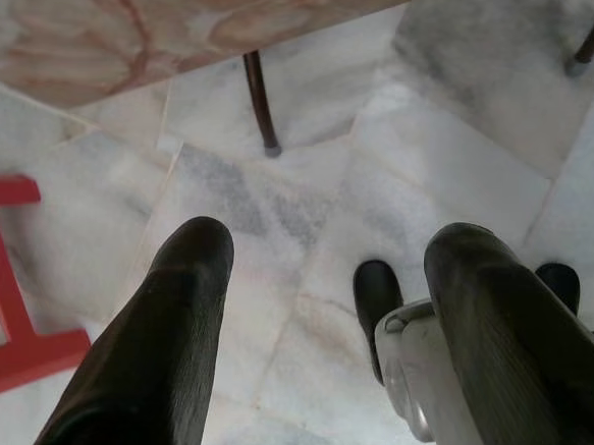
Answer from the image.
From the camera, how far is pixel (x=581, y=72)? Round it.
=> about 62 cm
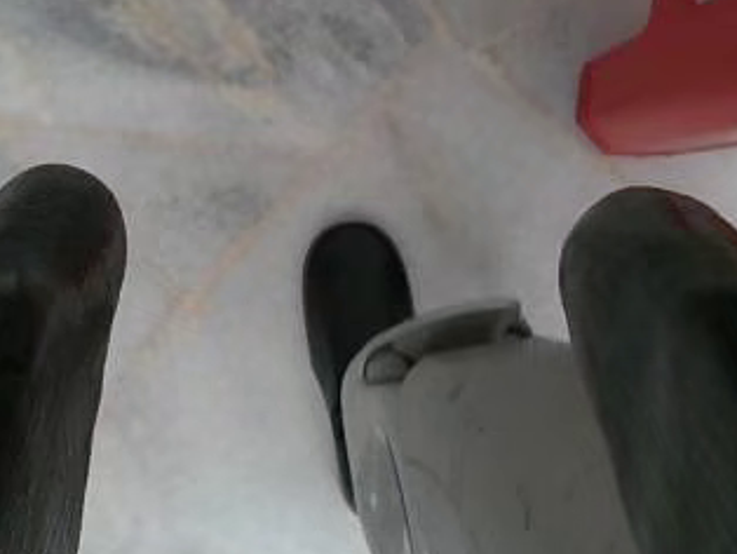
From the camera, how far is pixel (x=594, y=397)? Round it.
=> about 10 cm
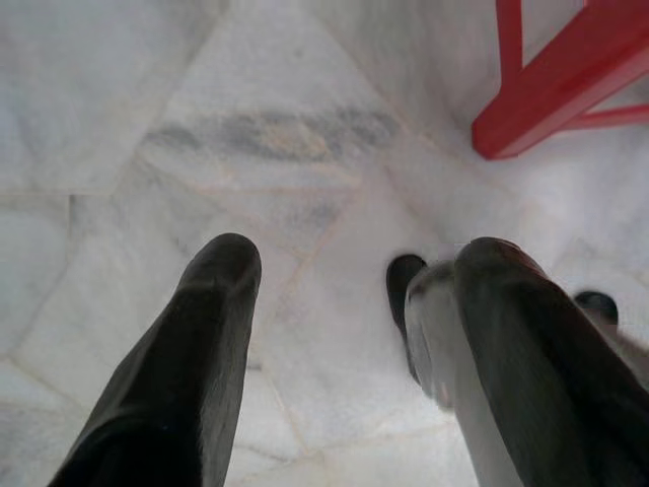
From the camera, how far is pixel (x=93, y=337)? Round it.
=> about 66 cm
